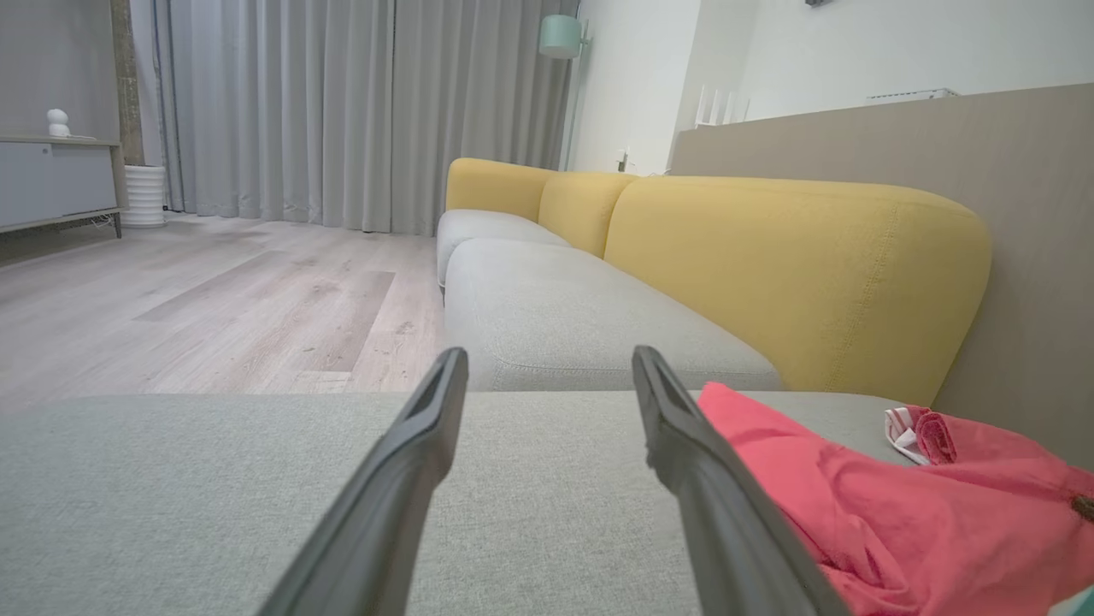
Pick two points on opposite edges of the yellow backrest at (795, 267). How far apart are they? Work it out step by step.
Real span ≈ 40.7 cm
Edge pixels: (783, 379), (805, 182)
Span in pixels = sqrt((805 - 783)^2 + (379 - 182)^2) = 198 px
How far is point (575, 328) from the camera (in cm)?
70.1
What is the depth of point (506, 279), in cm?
96.0
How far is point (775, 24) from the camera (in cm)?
160.3
